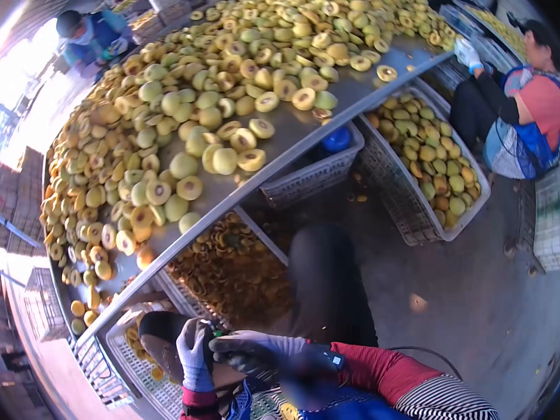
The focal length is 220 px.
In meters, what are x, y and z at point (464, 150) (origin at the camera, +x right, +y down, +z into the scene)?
(0.702, -0.232, 0.566)

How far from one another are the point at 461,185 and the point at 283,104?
0.638 metres

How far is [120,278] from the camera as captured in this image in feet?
1.524

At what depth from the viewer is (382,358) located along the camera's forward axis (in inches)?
10.30

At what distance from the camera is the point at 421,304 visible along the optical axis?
686 millimetres

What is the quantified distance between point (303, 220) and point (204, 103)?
56.4cm

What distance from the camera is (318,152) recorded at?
67.6 cm

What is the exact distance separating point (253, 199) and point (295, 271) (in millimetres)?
485

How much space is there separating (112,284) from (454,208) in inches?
43.24

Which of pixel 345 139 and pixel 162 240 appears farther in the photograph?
pixel 345 139

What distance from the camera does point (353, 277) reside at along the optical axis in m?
0.387

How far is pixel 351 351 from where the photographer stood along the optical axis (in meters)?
0.289

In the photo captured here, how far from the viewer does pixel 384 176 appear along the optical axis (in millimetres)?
718

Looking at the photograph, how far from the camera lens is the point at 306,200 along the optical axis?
0.837 metres

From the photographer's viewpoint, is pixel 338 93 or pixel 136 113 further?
pixel 338 93

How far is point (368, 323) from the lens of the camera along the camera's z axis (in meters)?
0.378

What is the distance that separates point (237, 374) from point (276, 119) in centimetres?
62.7

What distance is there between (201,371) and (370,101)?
677mm

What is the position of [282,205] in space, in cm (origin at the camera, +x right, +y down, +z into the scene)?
(0.9, -1.6, 82.4)

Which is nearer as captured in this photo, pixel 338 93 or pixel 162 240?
pixel 162 240

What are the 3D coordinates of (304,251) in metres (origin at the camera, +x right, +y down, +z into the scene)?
(0.045, 0.075, 0.387)
